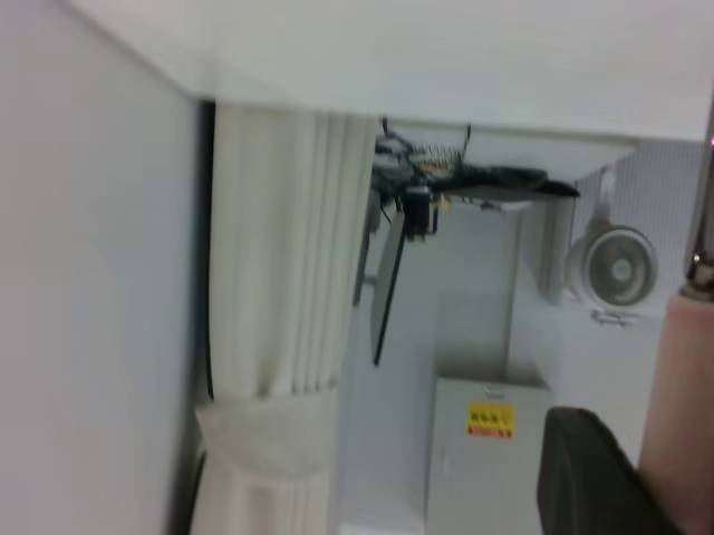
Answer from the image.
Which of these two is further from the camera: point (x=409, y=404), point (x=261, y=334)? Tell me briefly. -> The farther one is point (x=409, y=404).
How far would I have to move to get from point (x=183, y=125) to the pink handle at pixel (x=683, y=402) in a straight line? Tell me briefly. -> The distance is about 664 millimetres.
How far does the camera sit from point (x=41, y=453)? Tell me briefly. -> I'd estimate 499 millimetres.
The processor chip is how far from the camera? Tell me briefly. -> This image doesn't seem to have a processor chip in it.
